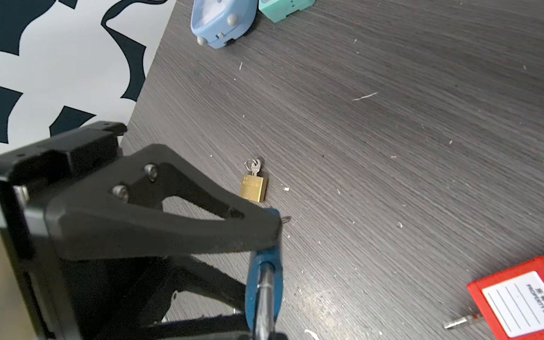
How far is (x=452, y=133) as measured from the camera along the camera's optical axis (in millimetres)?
239

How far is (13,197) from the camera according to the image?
0.11m

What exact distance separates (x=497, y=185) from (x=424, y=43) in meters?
0.12

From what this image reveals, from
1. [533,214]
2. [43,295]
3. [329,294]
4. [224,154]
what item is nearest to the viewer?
[43,295]

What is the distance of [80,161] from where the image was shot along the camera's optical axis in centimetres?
12.3

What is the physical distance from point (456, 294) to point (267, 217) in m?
0.18

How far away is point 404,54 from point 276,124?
0.478ft

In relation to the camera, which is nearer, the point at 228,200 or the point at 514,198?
the point at 228,200

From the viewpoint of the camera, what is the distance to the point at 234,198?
0.14m

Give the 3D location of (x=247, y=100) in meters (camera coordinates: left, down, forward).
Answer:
(0.033, -0.082, 0.391)

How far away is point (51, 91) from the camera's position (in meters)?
0.56

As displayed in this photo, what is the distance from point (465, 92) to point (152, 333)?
256 millimetres

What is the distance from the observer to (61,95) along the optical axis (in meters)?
0.58

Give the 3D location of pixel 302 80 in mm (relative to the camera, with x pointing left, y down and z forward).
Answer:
(-33, -92, 339)

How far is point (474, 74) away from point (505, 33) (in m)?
0.03

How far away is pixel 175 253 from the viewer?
11.1 centimetres

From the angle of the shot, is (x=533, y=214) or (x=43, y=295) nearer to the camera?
(x=43, y=295)

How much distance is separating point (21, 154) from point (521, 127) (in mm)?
282

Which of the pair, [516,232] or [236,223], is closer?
[236,223]

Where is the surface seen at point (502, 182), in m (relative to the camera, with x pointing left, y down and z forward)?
(-0.158, 0.008, 0.215)

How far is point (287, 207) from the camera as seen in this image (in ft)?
1.07

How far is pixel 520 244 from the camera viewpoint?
204 millimetres

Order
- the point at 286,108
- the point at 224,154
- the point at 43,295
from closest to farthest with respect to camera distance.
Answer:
the point at 43,295 → the point at 286,108 → the point at 224,154
